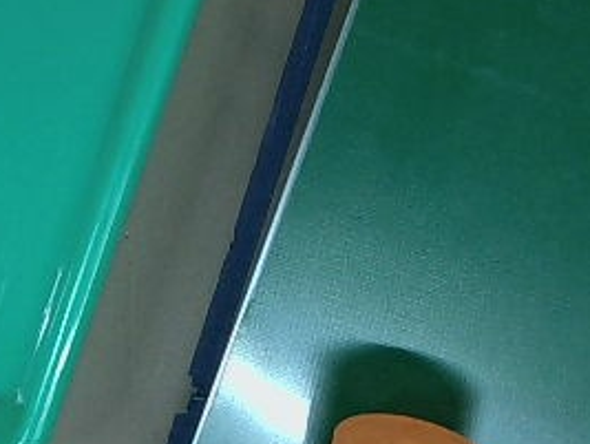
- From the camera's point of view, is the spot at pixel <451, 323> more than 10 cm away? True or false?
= True.
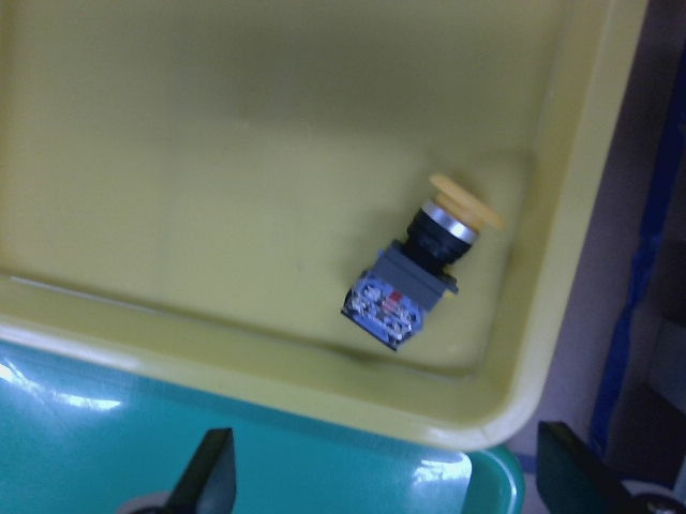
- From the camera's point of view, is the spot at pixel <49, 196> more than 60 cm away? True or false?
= False.
